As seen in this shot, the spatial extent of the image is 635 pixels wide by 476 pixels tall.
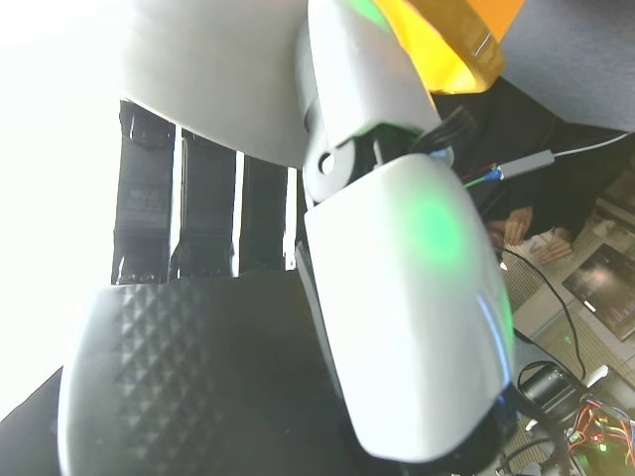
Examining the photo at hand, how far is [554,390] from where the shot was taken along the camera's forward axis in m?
0.507

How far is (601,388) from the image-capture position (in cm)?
48.1

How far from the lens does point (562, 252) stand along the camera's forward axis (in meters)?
1.080
